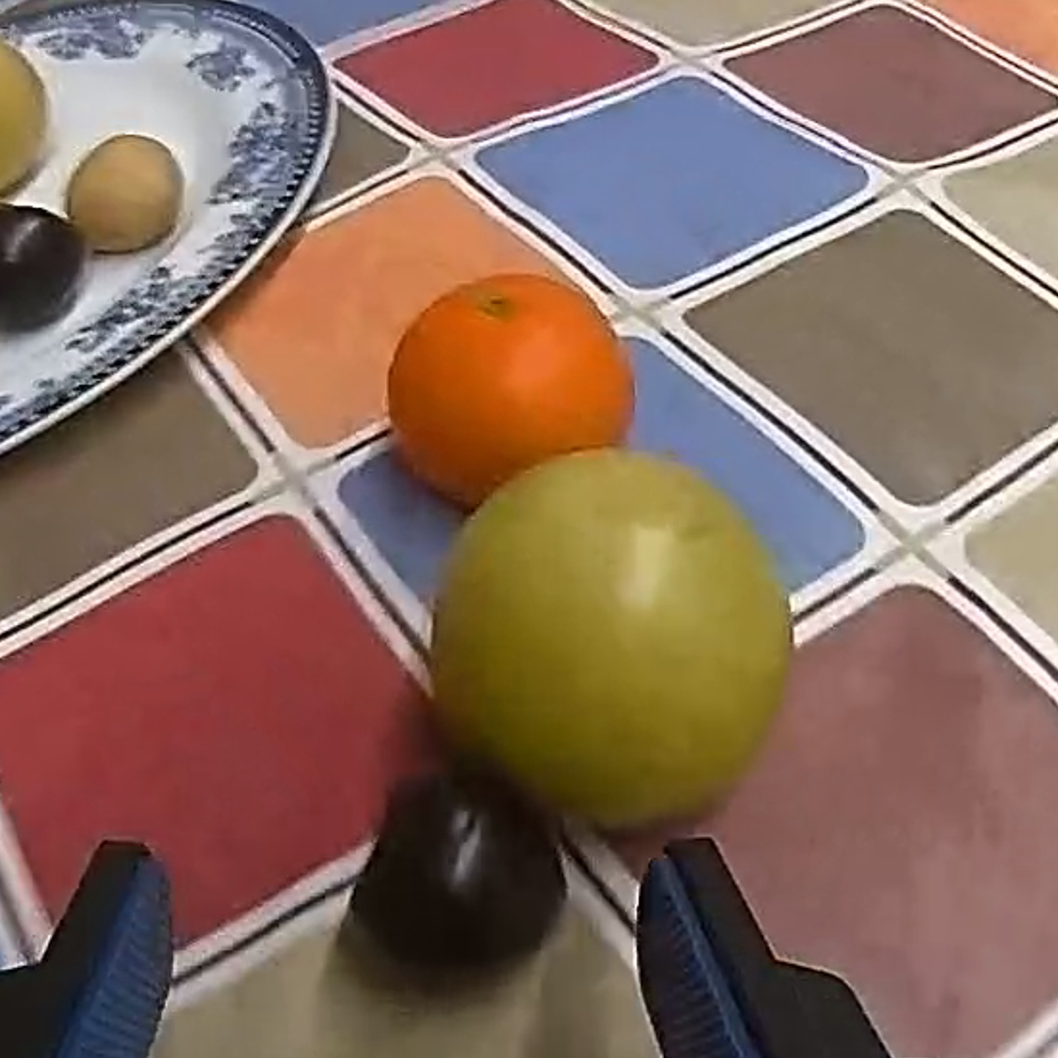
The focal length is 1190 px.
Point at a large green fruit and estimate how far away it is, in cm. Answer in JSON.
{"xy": [616, 620], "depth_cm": 13.7}
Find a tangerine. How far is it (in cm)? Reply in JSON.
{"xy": [508, 377], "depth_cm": 18.2}
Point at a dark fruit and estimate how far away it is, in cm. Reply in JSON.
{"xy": [18, 254], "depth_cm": 24.0}
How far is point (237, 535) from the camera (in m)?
0.208
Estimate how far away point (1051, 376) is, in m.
0.200
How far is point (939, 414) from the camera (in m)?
0.199
